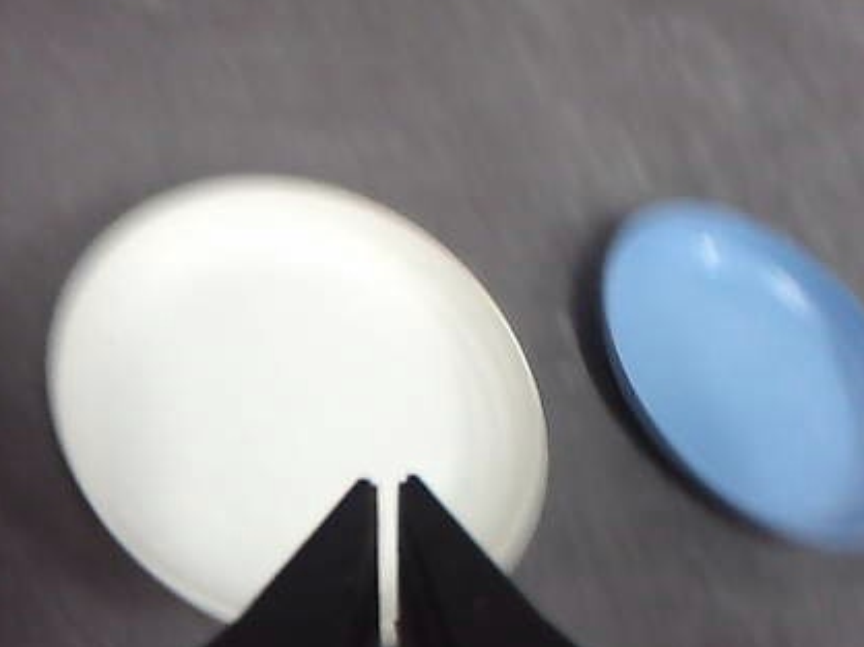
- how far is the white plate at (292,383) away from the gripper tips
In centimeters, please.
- roughly 27.2 centimeters
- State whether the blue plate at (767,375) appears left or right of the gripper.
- right
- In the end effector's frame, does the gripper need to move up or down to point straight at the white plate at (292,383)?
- down
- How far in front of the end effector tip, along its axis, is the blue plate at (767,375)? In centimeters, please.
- roughly 35.8 centimeters
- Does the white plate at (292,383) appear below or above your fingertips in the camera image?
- above
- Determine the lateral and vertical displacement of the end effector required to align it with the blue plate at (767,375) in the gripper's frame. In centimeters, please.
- 20.5 centimeters right and 15.7 centimeters down
